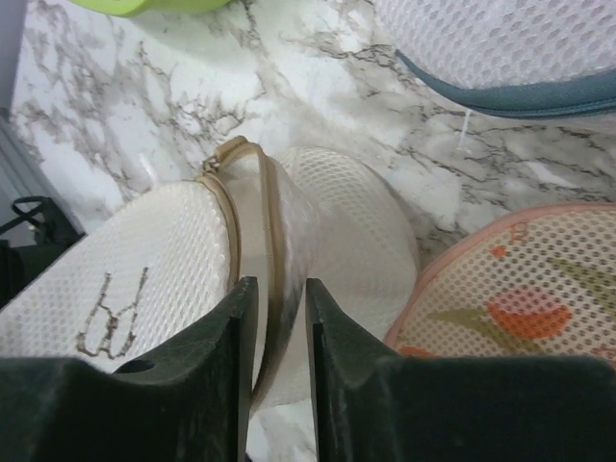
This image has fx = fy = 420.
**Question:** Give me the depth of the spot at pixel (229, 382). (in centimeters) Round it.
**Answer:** 10 cm.

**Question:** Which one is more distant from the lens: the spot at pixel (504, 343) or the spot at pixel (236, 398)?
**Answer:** The spot at pixel (504, 343).

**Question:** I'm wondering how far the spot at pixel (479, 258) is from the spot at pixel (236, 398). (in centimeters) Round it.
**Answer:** 12 cm.

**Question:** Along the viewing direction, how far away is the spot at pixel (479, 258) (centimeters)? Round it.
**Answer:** 18 cm.

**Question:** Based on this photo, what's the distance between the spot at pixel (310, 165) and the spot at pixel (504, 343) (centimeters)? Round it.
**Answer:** 13 cm.

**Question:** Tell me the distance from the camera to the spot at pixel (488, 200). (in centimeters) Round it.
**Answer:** 21 cm.

